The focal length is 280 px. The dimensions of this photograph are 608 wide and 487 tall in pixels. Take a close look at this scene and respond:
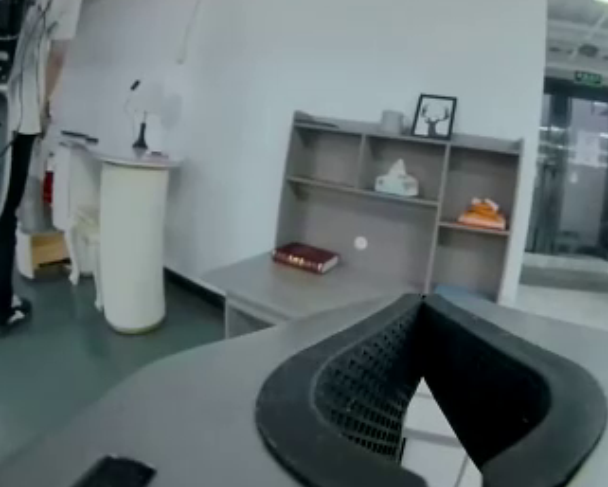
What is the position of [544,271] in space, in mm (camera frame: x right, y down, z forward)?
(2895, 563, 2839)

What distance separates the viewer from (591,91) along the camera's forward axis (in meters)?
1.99

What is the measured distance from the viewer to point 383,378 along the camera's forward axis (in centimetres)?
9.3

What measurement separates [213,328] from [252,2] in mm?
1684

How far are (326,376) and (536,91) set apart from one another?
1182 mm

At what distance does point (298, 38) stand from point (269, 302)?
1.13 m

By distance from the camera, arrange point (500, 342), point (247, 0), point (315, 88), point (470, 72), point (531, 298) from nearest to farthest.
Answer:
point (500, 342)
point (470, 72)
point (315, 88)
point (247, 0)
point (531, 298)

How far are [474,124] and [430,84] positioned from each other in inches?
9.48

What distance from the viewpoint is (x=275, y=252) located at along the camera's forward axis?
122.3cm

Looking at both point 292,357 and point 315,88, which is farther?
point 315,88

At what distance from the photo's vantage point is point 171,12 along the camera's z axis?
5.298ft

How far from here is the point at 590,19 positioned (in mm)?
1093

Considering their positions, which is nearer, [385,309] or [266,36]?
[385,309]

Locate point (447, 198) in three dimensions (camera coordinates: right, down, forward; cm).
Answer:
(52.9, -15.3, 97.6)

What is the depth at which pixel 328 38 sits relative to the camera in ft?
3.56

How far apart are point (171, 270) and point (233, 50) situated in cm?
129.6

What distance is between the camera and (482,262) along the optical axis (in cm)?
96.6

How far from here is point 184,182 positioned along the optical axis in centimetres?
166.0

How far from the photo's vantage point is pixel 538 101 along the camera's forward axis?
0.71 meters

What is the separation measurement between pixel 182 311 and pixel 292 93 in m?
1.24

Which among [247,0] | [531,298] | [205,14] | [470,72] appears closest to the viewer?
[470,72]

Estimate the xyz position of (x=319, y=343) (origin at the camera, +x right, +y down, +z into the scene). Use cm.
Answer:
(0.3, 2.8, 8.5)

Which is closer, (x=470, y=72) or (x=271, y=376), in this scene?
(x=271, y=376)
